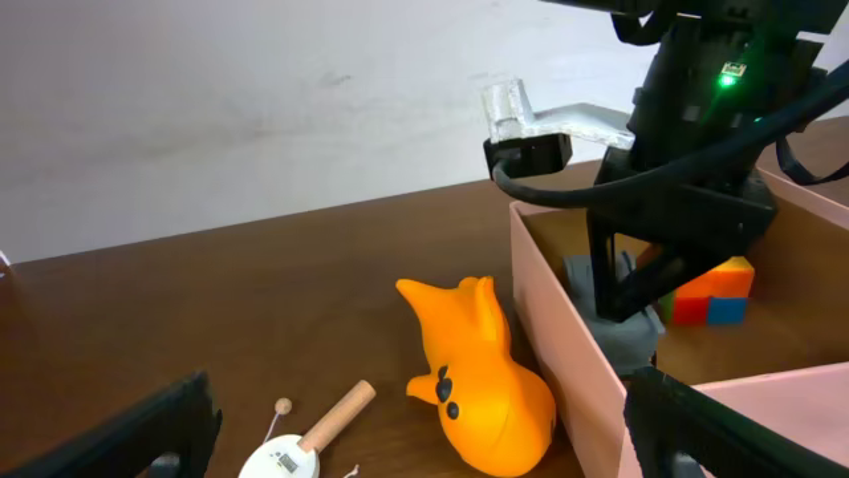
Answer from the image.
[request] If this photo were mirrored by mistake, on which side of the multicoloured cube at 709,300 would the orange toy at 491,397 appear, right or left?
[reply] right
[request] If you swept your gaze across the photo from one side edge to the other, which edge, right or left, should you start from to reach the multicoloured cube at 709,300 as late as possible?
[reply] left
